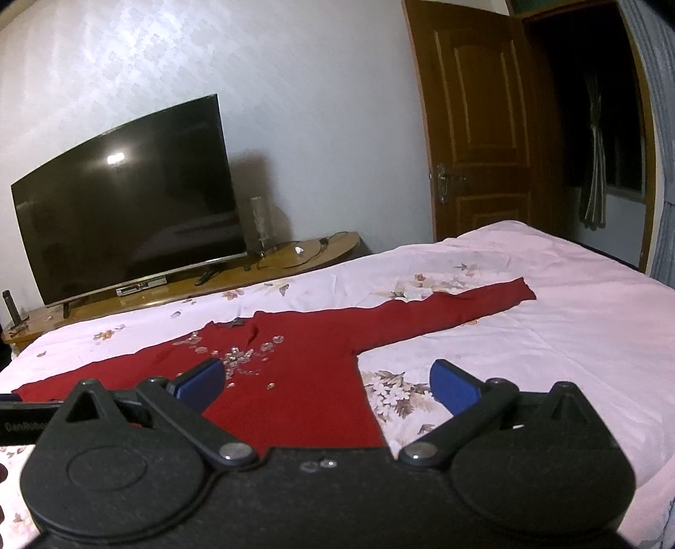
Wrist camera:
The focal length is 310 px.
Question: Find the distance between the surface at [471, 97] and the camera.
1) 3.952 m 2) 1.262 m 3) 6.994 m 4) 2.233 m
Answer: 2

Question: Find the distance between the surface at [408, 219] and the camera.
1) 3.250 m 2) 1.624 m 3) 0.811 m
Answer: 2

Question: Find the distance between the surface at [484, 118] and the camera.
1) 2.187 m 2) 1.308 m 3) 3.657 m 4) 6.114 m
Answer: 2

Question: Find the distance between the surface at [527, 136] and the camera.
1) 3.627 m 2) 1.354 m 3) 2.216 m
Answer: 2

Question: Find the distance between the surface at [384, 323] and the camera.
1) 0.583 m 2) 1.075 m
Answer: 1

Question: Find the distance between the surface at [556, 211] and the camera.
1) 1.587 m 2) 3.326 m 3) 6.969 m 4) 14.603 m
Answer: 1

